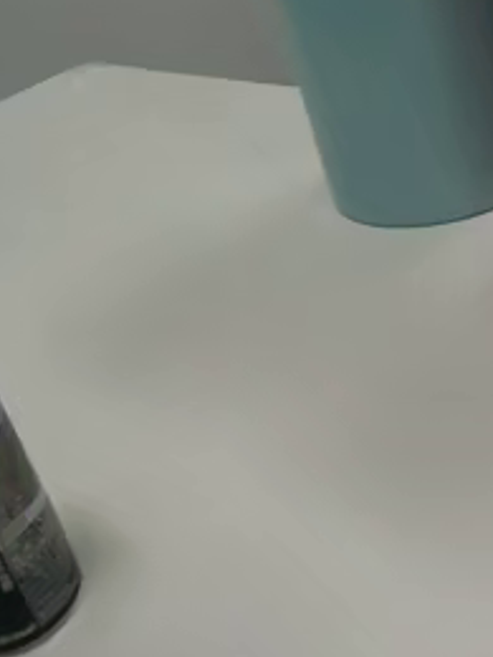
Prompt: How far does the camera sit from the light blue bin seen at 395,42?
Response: 537mm

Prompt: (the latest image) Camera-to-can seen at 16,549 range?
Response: 392mm

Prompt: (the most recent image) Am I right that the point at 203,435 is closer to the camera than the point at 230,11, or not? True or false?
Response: true

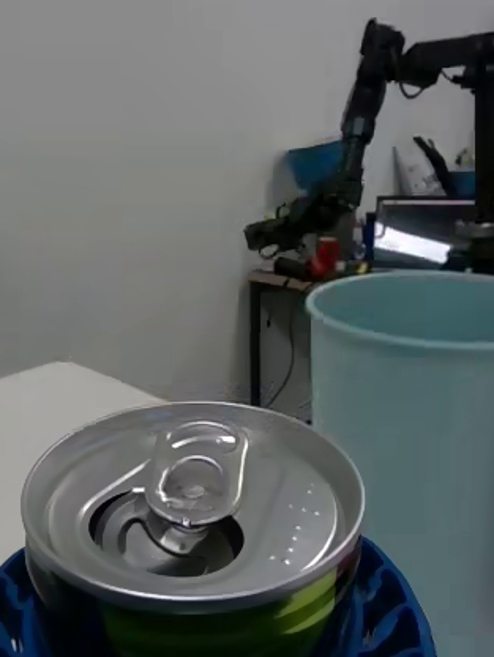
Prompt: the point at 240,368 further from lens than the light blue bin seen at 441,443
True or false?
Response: true

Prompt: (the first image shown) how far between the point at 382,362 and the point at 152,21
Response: 1447mm

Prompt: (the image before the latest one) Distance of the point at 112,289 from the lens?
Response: 648mm

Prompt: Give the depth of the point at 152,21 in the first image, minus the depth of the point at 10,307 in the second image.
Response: 393mm

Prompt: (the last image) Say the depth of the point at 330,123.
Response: 2187mm

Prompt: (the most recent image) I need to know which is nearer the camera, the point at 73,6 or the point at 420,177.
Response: the point at 73,6

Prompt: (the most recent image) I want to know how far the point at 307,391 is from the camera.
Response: 2346mm

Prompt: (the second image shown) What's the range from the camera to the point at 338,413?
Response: 377mm

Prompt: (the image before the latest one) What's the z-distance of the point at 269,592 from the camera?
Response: 395mm

